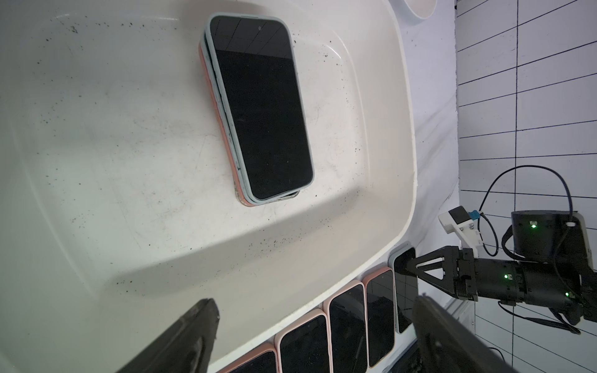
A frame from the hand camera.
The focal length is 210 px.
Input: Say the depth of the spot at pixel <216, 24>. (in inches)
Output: Somewhere near 6.5 in.
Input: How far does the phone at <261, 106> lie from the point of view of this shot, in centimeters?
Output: About 19.2 cm.
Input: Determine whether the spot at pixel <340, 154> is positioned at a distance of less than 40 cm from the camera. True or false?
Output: true
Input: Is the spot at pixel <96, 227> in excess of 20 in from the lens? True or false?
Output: false
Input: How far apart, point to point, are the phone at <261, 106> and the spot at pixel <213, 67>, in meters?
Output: roughly 0.047 m
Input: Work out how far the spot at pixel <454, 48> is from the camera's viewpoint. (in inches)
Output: Looks like 19.4 in.
